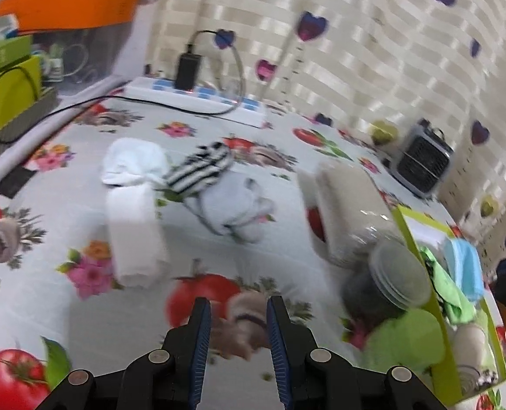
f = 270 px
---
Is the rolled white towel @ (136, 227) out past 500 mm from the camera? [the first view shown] no
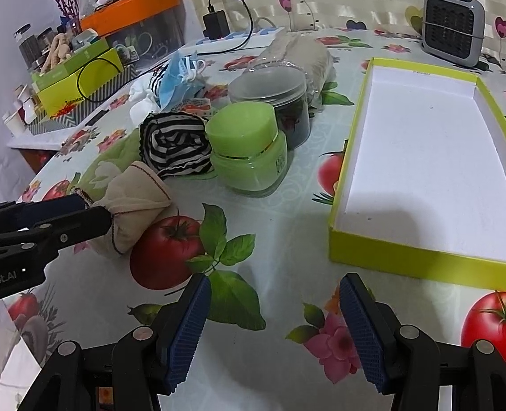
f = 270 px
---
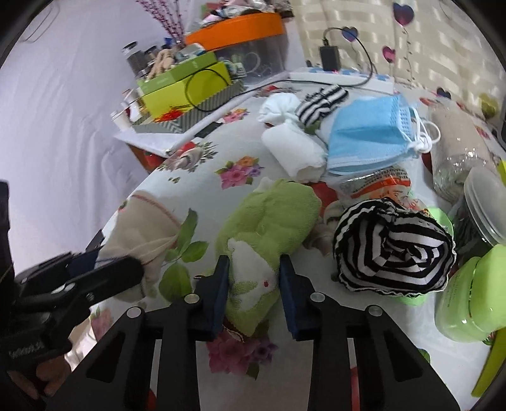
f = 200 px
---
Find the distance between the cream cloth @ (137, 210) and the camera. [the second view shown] 193 mm
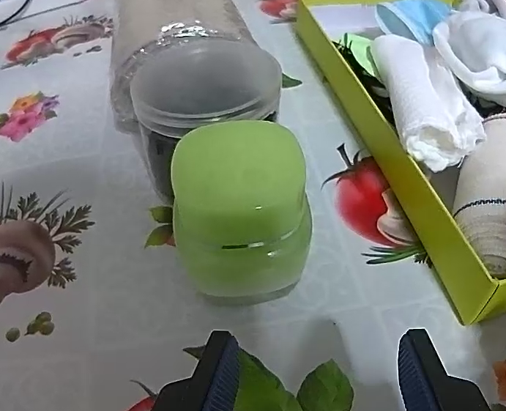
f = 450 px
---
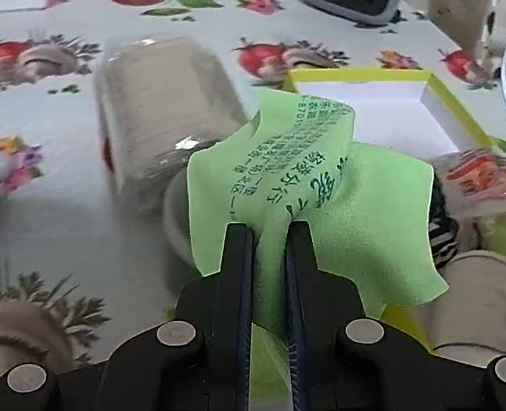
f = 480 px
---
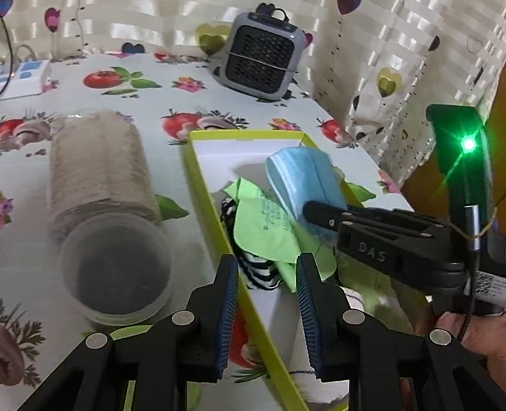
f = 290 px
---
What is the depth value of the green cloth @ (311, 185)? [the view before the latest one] 130 mm
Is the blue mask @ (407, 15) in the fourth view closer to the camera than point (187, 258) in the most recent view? no
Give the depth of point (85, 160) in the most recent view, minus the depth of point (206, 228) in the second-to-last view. 36 mm
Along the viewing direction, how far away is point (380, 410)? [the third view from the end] 151 mm
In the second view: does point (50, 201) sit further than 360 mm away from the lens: no
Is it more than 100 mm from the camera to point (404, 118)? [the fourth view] yes
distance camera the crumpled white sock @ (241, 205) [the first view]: 225 mm
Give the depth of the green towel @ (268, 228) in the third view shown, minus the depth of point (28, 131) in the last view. -136 mm
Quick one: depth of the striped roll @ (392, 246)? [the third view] 90 mm
